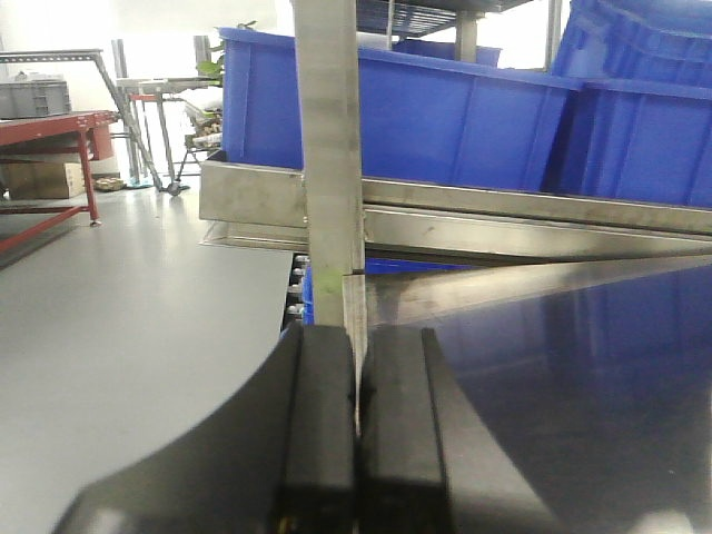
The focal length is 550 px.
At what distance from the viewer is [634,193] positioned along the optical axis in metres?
0.72

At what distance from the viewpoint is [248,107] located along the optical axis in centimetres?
69.2

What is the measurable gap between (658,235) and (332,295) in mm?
410

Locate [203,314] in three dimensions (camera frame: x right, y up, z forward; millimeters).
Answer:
(-553, -285, 2175)

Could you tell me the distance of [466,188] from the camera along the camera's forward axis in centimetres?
67.3

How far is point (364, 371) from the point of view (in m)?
0.10

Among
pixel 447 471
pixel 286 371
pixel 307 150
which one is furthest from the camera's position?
pixel 307 150

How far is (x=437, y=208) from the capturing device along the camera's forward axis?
662mm

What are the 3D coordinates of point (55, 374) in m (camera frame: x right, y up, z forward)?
(-0.924, -0.425, 1.778)

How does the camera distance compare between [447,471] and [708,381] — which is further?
[708,381]

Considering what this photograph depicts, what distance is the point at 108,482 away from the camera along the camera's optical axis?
68 millimetres

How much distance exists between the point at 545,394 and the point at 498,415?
1.79 inches

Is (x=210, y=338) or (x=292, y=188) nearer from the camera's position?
(x=292, y=188)

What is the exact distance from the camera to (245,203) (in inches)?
26.03

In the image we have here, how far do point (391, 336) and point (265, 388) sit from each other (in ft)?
0.10

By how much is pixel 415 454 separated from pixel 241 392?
0.102 feet

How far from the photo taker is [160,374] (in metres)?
1.75

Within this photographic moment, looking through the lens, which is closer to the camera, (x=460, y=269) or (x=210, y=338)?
(x=460, y=269)

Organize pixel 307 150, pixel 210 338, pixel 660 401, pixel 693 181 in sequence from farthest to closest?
pixel 210 338 > pixel 693 181 > pixel 307 150 > pixel 660 401

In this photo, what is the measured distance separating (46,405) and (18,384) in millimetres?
177

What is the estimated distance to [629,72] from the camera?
750 mm

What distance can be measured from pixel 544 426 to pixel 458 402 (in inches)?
11.12

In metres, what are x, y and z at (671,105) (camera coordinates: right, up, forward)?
(0.408, 0.170, 0.690)
